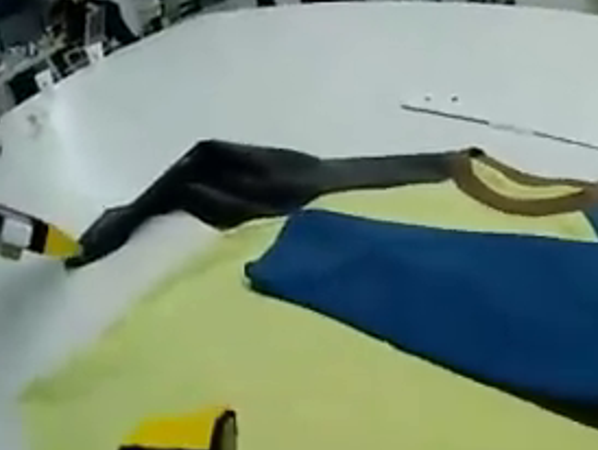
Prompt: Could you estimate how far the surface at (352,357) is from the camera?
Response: 25.9 cm

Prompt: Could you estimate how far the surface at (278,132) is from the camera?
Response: 55.8 cm

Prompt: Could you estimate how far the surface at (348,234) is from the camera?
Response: 34.4 cm

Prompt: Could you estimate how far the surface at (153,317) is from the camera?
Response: 33.6 cm

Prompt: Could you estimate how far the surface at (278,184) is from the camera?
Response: 42.1 cm

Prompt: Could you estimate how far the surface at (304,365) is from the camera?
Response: 26.4 cm

